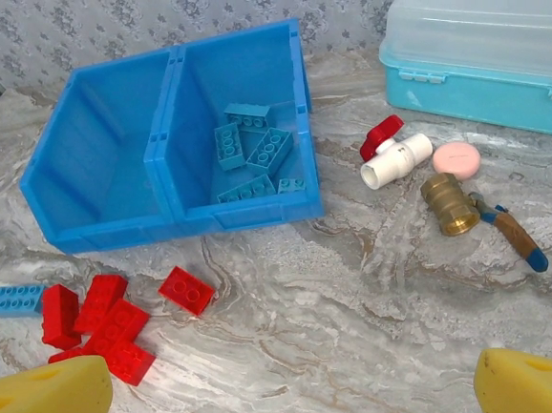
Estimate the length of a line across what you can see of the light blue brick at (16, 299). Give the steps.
True size ~ 3.7 cm
Opposite edges: (16, 285), (16, 317)
Size in pixels = 317 - 285 = 32 px
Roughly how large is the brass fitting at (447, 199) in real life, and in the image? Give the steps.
True size ~ 6.4 cm
Opposite edges: (434, 175), (465, 232)
Size in pixels = sqrt((465 - 434)**2 + (232 - 175)**2) = 65 px
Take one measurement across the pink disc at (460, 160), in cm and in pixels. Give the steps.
True size ~ 4.8 cm
Opposite edges: (435, 151), (478, 167)
Size in pixels = sqrt((478 - 435)**2 + (167 - 151)**2) = 46 px
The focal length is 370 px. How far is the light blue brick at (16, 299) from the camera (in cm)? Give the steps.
Depth = focal length * true size / size in pixels = 370 * 3.7 / 32 = 42.8 cm
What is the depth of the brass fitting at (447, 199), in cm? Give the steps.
Depth = focal length * true size / size in pixels = 370 * 6.4 / 65 = 36.4 cm
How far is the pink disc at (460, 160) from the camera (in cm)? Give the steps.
Depth = focal length * true size / size in pixels = 370 * 4.8 / 46 = 38.6 cm
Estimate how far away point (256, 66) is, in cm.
47.9
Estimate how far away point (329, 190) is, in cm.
43.9
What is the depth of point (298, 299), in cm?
37.3
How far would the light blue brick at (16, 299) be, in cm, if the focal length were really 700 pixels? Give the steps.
Depth = focal length * true size / size in pixels = 700 * 3.7 / 32 = 80.9 cm
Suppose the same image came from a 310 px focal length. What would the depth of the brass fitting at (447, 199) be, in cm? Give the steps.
Depth = focal length * true size / size in pixels = 310 * 6.4 / 65 = 30.5 cm
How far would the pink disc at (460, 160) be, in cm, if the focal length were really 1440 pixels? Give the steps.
Depth = focal length * true size / size in pixels = 1440 * 4.8 / 46 = 150.3 cm
